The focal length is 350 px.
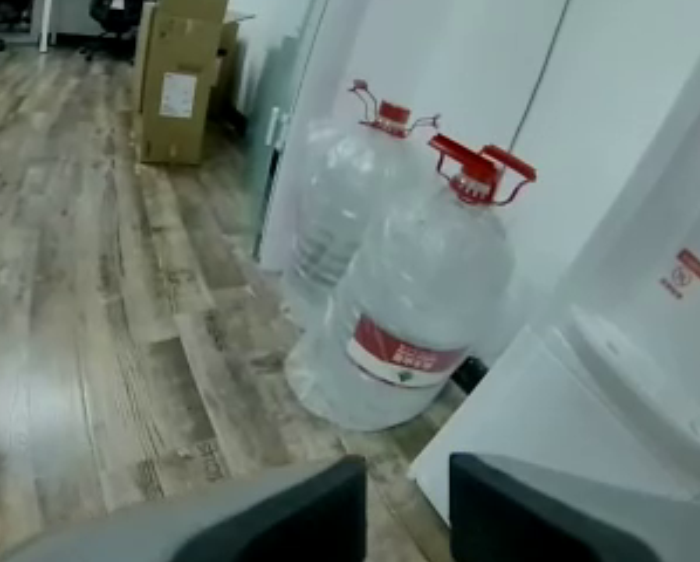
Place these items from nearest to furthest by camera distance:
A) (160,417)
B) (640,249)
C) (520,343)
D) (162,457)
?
1. (640,249)
2. (520,343)
3. (162,457)
4. (160,417)

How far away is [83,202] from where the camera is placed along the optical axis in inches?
38.44

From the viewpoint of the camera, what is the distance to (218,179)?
1340 millimetres

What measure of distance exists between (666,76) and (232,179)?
4.533 ft

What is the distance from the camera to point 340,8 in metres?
0.612

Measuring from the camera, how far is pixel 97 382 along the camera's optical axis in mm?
579

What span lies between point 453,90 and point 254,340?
715mm

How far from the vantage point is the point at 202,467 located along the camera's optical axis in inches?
20.76

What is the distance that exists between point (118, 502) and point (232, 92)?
2055mm

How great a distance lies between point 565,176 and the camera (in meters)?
0.542

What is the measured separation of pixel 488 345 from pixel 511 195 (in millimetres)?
354

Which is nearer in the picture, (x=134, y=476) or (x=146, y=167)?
(x=134, y=476)

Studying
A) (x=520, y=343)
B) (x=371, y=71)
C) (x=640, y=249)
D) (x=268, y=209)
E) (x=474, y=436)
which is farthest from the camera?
(x=268, y=209)

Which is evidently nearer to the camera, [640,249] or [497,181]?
[640,249]

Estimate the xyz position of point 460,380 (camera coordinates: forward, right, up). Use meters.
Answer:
(0.816, 0.266, -0.247)

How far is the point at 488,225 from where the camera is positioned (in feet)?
1.553

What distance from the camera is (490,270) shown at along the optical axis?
0.484 metres

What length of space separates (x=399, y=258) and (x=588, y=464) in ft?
1.180

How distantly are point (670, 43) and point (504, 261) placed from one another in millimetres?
462

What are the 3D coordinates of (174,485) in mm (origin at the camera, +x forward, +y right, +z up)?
(487, -281, -313)

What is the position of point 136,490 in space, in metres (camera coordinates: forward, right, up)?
(0.462, -0.333, -0.312)

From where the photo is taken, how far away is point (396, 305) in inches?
20.19
